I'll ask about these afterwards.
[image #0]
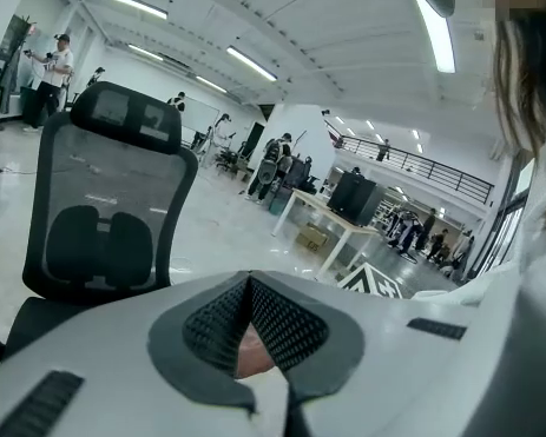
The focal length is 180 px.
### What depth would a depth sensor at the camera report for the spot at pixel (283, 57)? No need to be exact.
2.7m

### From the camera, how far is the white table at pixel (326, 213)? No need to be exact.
2.0m

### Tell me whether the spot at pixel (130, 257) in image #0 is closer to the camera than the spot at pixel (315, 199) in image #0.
Yes

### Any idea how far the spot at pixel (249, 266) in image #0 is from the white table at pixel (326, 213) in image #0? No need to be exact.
1.0m

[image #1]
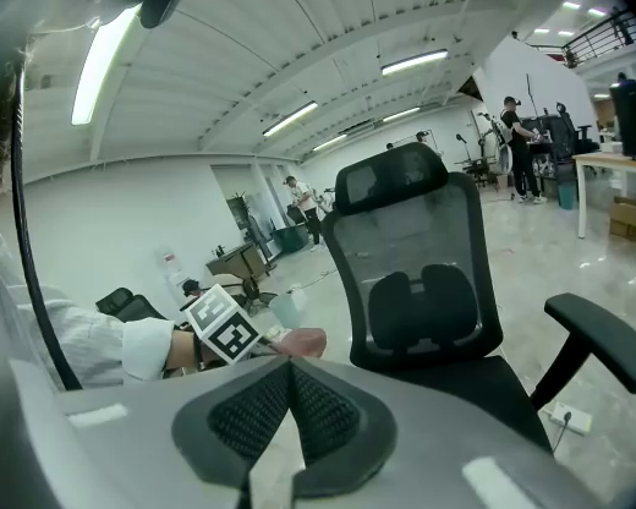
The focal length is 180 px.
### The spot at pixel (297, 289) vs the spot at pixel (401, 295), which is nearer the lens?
The spot at pixel (401, 295)

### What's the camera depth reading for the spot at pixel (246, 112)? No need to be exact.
2.5m

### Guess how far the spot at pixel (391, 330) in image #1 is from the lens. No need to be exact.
0.6m

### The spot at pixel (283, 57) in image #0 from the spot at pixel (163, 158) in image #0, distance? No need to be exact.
3.7m

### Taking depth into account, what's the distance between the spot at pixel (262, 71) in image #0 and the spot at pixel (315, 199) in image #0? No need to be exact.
2.9m

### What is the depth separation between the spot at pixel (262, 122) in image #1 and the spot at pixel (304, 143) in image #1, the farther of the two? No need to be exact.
2.0m

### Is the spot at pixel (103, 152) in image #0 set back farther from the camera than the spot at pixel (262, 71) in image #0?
No

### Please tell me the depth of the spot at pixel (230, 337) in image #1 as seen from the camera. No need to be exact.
0.2m

